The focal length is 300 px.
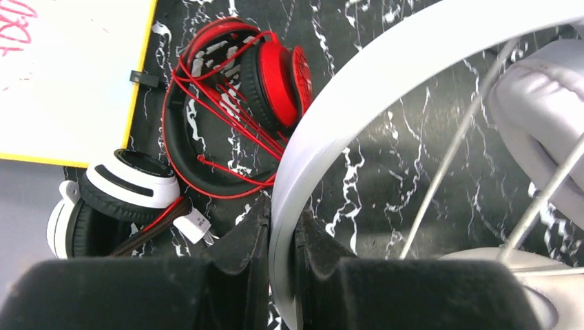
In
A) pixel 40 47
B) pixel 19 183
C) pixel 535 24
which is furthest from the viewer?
pixel 19 183

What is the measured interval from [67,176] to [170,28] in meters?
0.25

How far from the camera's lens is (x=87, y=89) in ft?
1.08

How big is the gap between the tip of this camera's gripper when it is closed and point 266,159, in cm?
20.9

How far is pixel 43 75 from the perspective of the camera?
0.30 meters

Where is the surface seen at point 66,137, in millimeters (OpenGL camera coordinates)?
(-242, 34, -323)

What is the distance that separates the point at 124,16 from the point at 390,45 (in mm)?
366

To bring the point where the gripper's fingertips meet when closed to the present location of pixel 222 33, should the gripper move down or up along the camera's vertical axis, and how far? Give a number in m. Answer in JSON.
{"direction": "up", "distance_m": 0.143}

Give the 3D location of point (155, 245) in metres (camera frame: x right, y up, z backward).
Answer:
(-0.171, -0.100, -0.385)

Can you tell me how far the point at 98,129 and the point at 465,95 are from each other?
41.0cm

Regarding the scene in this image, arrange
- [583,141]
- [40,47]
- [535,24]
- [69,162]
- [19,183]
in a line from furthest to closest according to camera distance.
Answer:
1. [19,183]
2. [69,162]
3. [40,47]
4. [583,141]
5. [535,24]

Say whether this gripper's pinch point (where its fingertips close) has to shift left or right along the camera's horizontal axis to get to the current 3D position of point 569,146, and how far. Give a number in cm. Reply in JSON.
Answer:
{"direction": "right", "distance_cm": 9.6}

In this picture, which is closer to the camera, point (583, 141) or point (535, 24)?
point (535, 24)

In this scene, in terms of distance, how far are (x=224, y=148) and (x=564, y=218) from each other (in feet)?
1.21

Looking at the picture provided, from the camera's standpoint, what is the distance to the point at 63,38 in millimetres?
308

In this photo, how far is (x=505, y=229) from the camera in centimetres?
30.5

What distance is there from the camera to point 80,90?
0.33 metres

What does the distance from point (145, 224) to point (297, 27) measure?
27.9cm

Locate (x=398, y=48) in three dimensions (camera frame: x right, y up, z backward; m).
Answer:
(0.030, 0.032, -0.080)

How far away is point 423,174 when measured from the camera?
0.32m

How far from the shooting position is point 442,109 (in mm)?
317

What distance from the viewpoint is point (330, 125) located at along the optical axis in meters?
0.09

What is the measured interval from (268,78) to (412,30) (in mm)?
197

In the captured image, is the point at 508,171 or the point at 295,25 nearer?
the point at 508,171

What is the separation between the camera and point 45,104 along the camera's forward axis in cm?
30.7

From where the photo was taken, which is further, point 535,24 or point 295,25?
point 295,25

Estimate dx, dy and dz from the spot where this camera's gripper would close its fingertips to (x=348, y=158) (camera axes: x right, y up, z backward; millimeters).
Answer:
(72, 28, -187)
